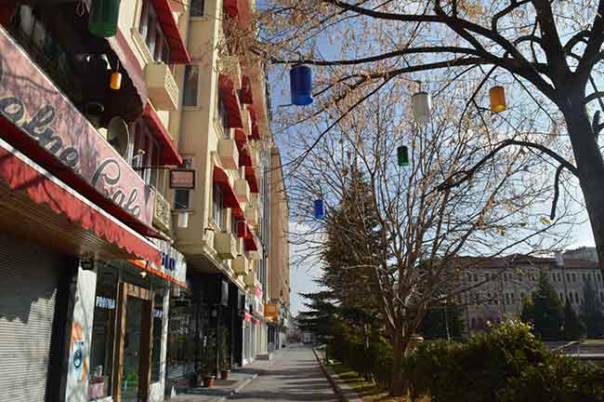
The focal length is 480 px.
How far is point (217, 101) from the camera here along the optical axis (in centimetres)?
1873

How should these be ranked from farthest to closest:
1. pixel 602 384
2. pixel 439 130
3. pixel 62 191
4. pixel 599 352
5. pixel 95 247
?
1. pixel 599 352
2. pixel 439 130
3. pixel 95 247
4. pixel 62 191
5. pixel 602 384

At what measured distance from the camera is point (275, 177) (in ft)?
132

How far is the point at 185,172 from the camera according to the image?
12.9 metres

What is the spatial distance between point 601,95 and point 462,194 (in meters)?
7.83

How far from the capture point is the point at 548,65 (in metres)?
5.73

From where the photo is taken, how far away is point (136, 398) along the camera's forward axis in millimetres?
12422

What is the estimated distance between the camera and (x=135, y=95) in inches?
358

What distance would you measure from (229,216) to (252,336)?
22.2 m

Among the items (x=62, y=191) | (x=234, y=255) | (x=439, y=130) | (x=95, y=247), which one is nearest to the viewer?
(x=62, y=191)

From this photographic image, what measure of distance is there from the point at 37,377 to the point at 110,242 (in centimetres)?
280

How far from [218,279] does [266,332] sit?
41528 mm

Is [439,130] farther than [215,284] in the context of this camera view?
No

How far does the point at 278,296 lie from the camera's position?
66.1 m

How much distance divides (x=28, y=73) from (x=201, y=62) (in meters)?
11.1

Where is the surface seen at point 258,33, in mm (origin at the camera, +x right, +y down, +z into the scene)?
(-615, -2387, 6773)

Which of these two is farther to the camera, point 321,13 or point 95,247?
point 95,247

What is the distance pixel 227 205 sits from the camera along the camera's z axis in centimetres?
2052

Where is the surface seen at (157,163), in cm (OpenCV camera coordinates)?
(-399, -104, 1313)

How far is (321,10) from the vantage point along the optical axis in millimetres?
6113

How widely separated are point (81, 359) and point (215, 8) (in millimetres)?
13107

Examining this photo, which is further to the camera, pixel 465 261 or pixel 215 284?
pixel 215 284

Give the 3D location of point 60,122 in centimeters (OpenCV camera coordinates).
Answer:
(-335, -109, 662)
